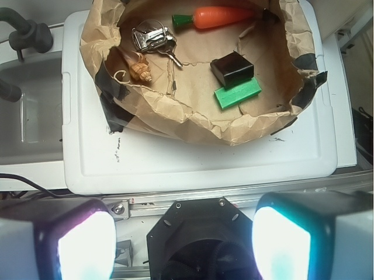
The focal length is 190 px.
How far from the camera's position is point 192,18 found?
0.28 meters

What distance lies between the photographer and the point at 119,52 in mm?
289

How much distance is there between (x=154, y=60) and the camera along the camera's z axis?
0.29m

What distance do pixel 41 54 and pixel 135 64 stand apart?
184mm

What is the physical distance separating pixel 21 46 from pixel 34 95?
0.08 meters

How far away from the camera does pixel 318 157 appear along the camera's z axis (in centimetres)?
27.6

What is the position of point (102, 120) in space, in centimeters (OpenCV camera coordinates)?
(-11.3, -3.4, 29.0)

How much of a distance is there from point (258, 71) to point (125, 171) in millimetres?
250

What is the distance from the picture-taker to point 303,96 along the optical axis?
0.17 metres

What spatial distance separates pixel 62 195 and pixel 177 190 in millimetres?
182

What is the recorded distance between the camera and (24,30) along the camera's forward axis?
0.862ft

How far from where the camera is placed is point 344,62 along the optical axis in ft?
0.93

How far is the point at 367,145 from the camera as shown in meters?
0.28

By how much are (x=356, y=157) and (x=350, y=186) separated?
0.05 metres

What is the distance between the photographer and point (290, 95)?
0.850 feet

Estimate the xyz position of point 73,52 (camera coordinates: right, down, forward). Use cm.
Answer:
(-16.7, -14.6, 29.9)

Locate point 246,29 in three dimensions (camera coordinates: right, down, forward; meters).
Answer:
(0.100, -0.163, 0.269)

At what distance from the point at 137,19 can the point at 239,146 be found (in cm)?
24.9
